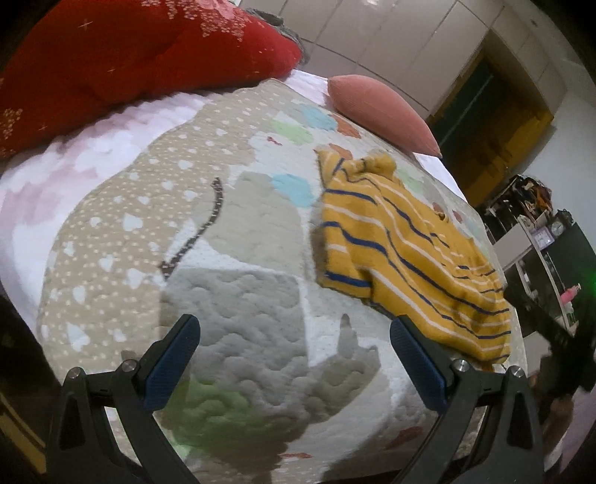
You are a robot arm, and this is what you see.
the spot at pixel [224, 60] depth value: 11.9 inches
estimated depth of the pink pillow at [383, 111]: 21.5 inches
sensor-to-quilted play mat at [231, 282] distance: 6.0 inches
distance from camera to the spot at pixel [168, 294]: 5.0 inches
